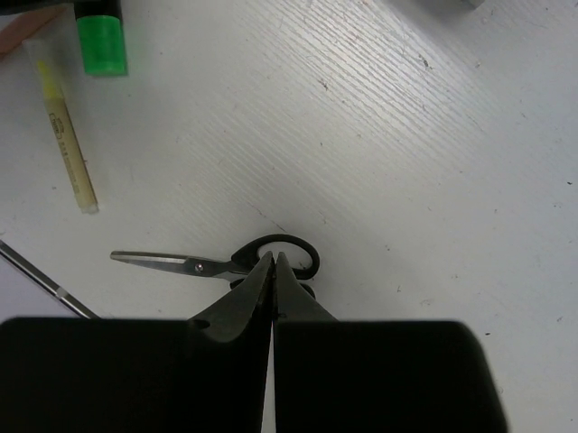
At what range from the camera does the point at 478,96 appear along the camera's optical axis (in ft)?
0.696

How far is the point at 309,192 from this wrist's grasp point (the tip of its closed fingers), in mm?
98

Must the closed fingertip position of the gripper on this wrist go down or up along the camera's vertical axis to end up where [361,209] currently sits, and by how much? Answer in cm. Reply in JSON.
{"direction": "up", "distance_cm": 2.5}

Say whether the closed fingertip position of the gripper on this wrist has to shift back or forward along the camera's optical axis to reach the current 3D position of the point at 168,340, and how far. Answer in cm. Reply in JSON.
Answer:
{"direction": "back", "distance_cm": 11.6}

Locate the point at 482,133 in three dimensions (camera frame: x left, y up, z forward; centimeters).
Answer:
(-11.9, 5.4, 21.6)

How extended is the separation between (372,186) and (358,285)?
71 millimetres

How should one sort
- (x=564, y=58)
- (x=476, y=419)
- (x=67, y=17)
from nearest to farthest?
(x=476, y=419), (x=564, y=58), (x=67, y=17)

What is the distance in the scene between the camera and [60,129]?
0.243 meters

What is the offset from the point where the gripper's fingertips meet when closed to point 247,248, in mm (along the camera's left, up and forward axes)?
(23, -2, 100)

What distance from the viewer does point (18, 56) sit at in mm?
242

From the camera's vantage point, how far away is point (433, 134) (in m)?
0.220

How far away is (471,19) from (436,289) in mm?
169

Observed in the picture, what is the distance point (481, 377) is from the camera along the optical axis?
3.1 cm

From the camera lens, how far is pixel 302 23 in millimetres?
215

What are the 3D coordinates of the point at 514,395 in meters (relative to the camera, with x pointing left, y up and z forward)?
(-0.163, -0.126, 0.253)

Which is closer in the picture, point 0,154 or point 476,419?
point 476,419

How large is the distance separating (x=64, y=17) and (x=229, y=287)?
21.3cm

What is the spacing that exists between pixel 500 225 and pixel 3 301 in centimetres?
38.7

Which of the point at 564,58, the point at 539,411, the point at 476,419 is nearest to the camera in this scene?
the point at 476,419

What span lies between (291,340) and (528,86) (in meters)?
0.243

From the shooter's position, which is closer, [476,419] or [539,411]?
[476,419]

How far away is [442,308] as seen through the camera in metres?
0.245

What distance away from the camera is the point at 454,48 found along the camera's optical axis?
20.8 centimetres

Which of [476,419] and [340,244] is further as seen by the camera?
[340,244]

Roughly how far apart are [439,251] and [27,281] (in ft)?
1.045

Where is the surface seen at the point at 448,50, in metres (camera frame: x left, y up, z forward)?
(-0.095, 0.102, 0.208)

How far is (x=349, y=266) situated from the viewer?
0.810 ft
